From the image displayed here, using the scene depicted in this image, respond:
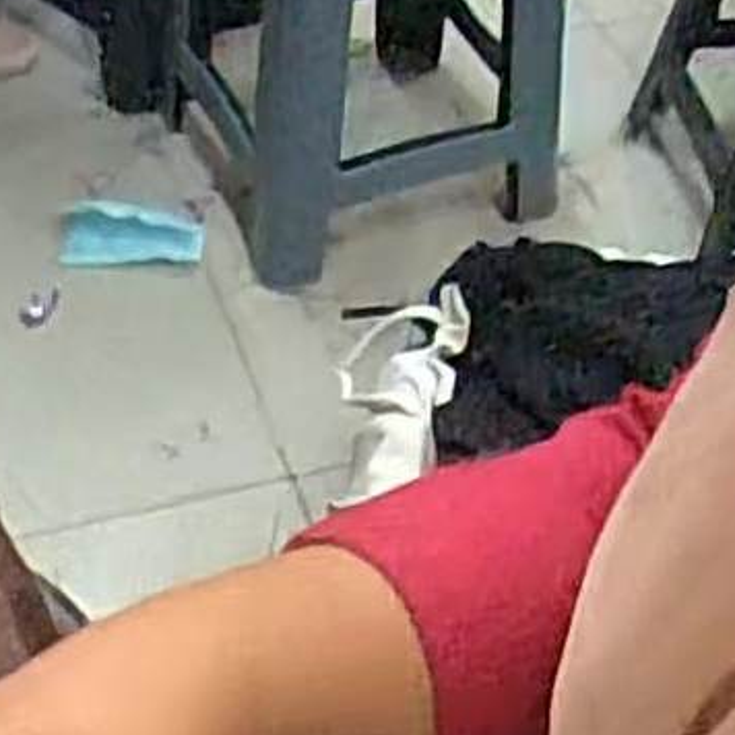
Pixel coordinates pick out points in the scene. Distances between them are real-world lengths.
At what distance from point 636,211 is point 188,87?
1.820 ft

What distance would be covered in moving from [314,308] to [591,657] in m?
1.270

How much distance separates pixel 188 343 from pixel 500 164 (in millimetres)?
385

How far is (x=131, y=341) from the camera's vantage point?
1525mm

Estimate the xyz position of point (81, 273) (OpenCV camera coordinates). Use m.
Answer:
(-0.303, -0.100, 1.511)

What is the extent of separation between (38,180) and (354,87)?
39.5 centimetres

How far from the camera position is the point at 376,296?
1581mm

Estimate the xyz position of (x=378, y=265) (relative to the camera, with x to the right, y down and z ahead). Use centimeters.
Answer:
(1.1, -10.9, 156.5)

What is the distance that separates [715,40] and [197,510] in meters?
0.792

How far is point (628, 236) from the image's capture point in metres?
1.787

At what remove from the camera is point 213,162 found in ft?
5.801

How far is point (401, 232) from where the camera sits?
156.4 cm

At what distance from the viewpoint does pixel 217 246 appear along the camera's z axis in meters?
1.519

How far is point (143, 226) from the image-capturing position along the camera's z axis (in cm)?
150.6

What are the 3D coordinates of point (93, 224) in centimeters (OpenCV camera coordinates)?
(-29.0, -15.2, 151.6)

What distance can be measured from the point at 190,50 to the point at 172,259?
32.1cm

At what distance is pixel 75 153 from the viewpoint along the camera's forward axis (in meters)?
1.729

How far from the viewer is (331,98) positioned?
1.642 metres
